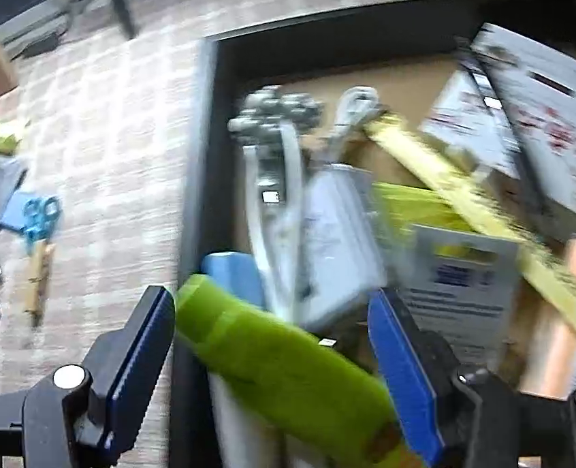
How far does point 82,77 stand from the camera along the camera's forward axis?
0.381m

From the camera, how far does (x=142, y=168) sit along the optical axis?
307mm

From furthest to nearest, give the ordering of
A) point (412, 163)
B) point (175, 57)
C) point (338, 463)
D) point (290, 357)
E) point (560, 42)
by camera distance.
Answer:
point (175, 57), point (560, 42), point (412, 163), point (338, 463), point (290, 357)

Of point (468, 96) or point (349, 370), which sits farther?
point (468, 96)

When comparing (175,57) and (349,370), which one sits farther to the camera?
(175,57)

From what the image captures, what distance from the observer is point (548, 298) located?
16.0cm

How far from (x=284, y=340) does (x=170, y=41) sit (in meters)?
0.330

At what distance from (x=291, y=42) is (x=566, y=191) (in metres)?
0.215

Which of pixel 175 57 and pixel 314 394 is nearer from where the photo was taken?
pixel 314 394

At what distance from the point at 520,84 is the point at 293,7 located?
23.0 cm

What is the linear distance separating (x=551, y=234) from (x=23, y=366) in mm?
349

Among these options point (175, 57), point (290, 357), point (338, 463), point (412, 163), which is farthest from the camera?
point (175, 57)

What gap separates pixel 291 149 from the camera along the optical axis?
0.217 meters

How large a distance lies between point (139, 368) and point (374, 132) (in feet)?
0.689

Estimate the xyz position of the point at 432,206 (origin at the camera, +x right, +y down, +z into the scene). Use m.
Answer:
(0.072, -0.013, 0.200)

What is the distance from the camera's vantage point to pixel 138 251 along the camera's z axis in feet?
0.908

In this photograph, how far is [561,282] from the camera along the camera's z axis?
0.516ft

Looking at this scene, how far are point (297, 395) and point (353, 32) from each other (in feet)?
0.808

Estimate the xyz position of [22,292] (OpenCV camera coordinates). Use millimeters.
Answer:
(-209, 53, 284)

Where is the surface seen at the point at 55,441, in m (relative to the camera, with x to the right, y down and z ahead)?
(-0.037, 0.036, 0.055)

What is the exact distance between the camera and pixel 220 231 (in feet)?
0.797

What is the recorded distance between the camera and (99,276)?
27.5 centimetres

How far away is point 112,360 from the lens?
80 millimetres
